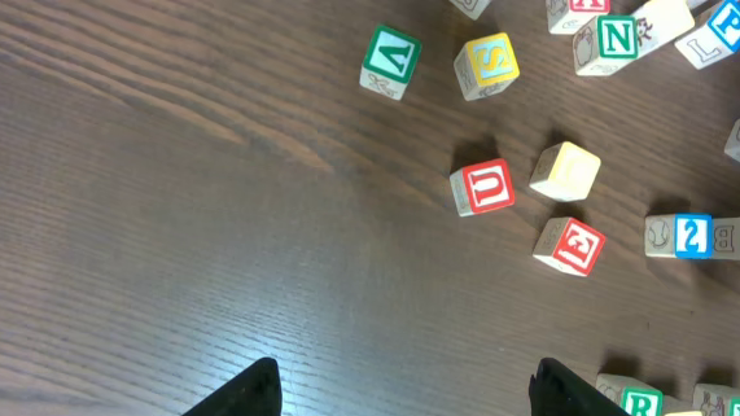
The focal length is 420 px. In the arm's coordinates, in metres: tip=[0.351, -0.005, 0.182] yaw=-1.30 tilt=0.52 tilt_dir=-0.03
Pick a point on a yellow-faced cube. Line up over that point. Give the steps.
Yellow-faced cube: at (565, 170)
Going straight down, the gripper lands at: (353, 295)
Gap right in the picture ≈ 0.134 m
Gap up in the picture ≈ 0.083 m
Picture right, in the arm's axes = (cos(yaw), sin(yaw)) = (cos(-1.30), sin(-1.30)) = (0.267, -0.964)
Picture up, in the arm's axes = (-sin(yaw), cos(yaw)) = (0.964, 0.267)
Move = gap right * picture right + gap up * picture up = 0.134 * (0.267, -0.964) + 0.083 * (0.964, 0.267) = (0.116, -0.107) m
Target = tip + move = (0.351, -0.005) + (0.116, -0.107) = (0.467, -0.112) m
Length of the move = sqrt(0.116^2 + (-0.107)^2) = 0.158 m
Lined up already (within 0.02 m)? 0.158 >= 0.02, so no
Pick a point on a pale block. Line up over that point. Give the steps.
Pale block: at (735, 412)
Going straight down, the gripper lands at: (353, 295)
Gap right in the picture ≈ 0.263 m
Gap up in the picture ≈ -0.081 m
Picture right, in the arm's axes = (cos(yaw), sin(yaw)) = (cos(-1.30), sin(-1.30)) = (0.267, -0.964)
Picture up, in the arm's axes = (-sin(yaw), cos(yaw)) = (0.964, 0.267)
Move = gap right * picture right + gap up * picture up = 0.263 * (0.267, -0.964) + (-0.081) * (0.964, 0.267) = (-0.008, -0.275) m
Target = tip + move = (0.351, -0.005) + (-0.008, -0.275) = (0.343, -0.280) m
Length of the move = sqrt((-0.008)^2 + (-0.275)^2) = 0.275 m
Lined up already (within 0.02 m)? 0.275 >= 0.02, so no
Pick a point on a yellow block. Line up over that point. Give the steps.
Yellow block: at (494, 64)
Going straight down, the gripper lands at: (353, 295)
Gap right in the picture ≈ 0.085 m
Gap up in the picture ≈ 0.150 m
Picture right, in the arm's axes = (cos(yaw), sin(yaw)) = (cos(-1.30), sin(-1.30)) = (0.267, -0.964)
Picture up, in the arm's axes = (-sin(yaw), cos(yaw)) = (0.964, 0.267)
Move = gap right * picture right + gap up * picture up = 0.085 * (0.267, -0.964) + 0.150 * (0.964, 0.267) = (0.167, -0.042) m
Target = tip + move = (0.351, -0.005) + (0.167, -0.042) = (0.518, -0.047) m
Length of the move = sqrt(0.167^2 + (-0.042)^2) = 0.172 m
Lined up already (within 0.02 m)? 0.172 >= 0.02, so no
